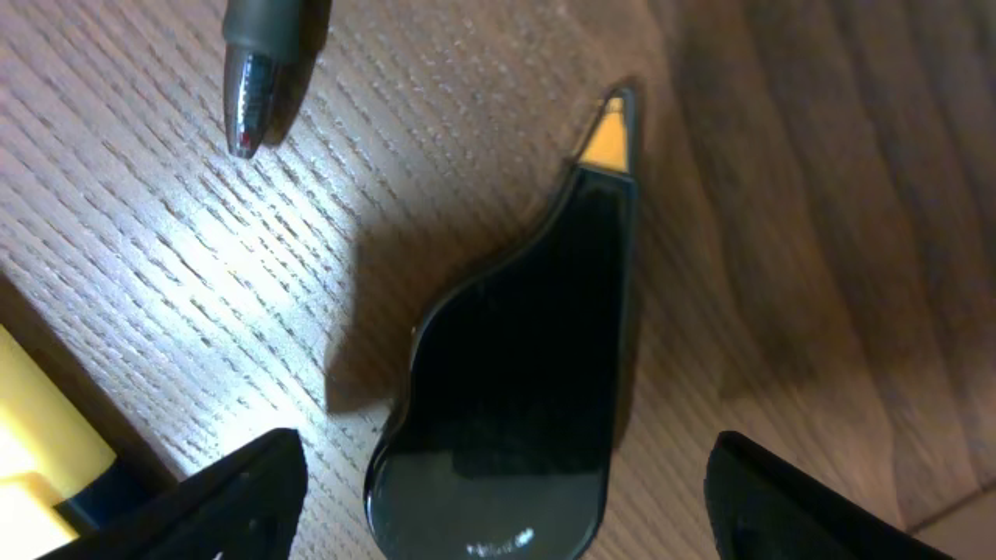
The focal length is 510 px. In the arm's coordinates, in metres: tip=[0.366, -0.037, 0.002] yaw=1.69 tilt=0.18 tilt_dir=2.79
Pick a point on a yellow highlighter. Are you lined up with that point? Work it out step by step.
Yellow highlighter: at (70, 489)
Where the gripper would land: (497, 459)
Gap right in the image ≈ -0.080 m
Gap up in the image ≈ -0.005 m
Image right, in the arm's axes = (cos(yaw), sin(yaw)) = (cos(1.69), sin(1.69)) = (-0.119, 0.993)
Image up, in the arm's axes = (-sin(yaw), cos(yaw)) = (-0.993, -0.119)
Move = gap right × image right + gap up × image up = -0.080 × (-0.119, 0.993) + (-0.005) × (-0.993, -0.119) = (0.014, -0.079) m
Goal = tip + move = (0.366, -0.037) + (0.014, -0.079) = (0.380, -0.116) m
Distance to move = √(0.014² + (-0.079)²) = 0.080 m
Lined up (within 0.02 m)? 0.080 ≥ 0.02, so no
